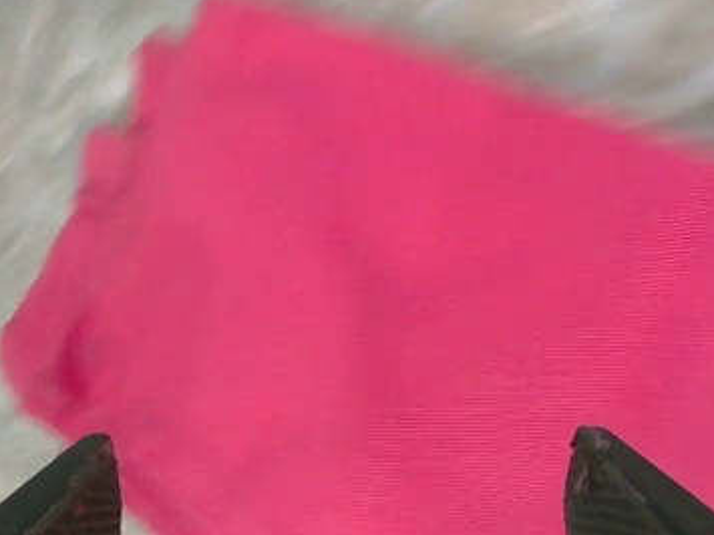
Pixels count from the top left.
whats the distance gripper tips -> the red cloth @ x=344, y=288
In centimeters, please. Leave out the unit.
20.7
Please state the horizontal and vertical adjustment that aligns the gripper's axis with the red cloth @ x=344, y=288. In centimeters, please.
right 0.4 / down 9.4
